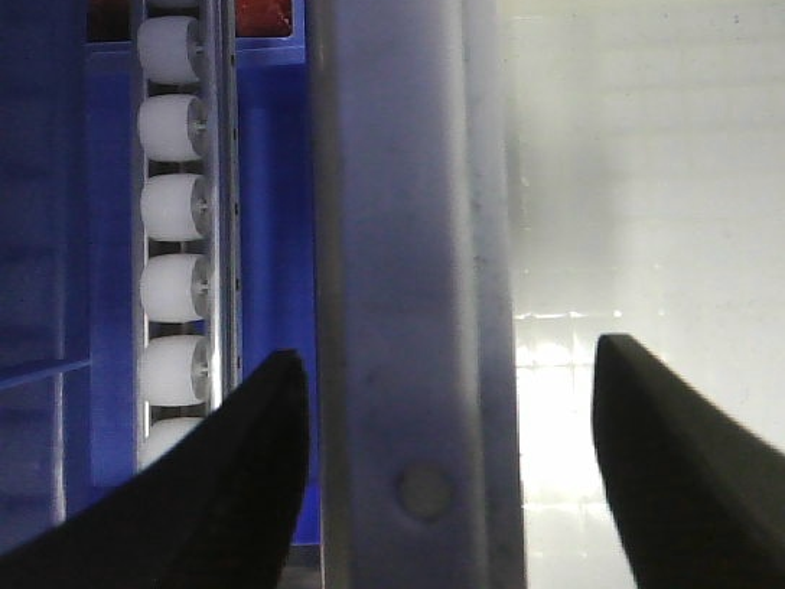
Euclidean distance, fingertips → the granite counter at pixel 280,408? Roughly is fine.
I don't see the granite counter anywhere in the frame.
